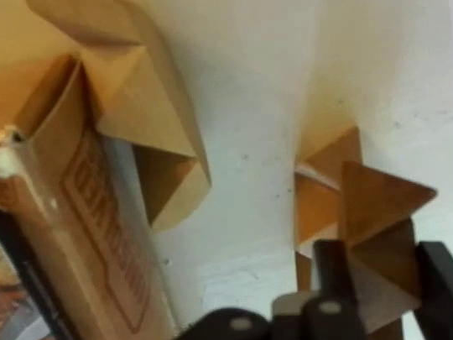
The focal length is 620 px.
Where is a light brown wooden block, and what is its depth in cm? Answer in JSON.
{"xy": [135, 86], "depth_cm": 15.9}
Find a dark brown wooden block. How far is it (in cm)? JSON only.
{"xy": [384, 203], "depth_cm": 17.3}
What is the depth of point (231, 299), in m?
0.23
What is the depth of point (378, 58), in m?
0.18
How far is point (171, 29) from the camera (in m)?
0.17
